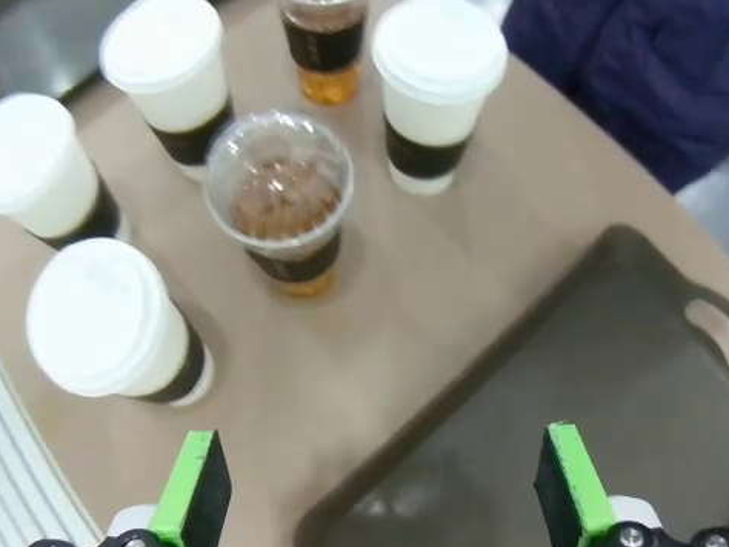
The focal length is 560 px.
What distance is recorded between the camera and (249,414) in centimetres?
42.5

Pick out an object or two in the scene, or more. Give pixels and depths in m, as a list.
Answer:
- tray [637, 378]: 0.429 m

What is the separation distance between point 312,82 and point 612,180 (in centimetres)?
30.1

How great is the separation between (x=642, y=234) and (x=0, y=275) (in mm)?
603

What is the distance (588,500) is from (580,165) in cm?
46.4

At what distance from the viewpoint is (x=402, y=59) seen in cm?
34.0

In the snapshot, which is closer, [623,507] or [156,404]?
[623,507]

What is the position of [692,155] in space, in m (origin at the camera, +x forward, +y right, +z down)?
(0.544, 0.368, -0.135)

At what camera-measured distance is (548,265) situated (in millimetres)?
468

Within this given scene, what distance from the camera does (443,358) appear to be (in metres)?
0.44

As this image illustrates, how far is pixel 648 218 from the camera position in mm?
485

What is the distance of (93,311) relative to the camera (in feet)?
0.92

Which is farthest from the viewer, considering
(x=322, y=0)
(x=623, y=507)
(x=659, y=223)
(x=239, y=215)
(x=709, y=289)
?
(x=659, y=223)

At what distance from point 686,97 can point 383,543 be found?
0.49 meters

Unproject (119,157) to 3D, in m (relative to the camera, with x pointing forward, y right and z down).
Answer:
(0.509, -0.243, -0.115)

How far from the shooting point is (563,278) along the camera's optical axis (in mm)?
435

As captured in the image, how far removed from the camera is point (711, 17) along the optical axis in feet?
1.26

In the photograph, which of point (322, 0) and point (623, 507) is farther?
point (322, 0)
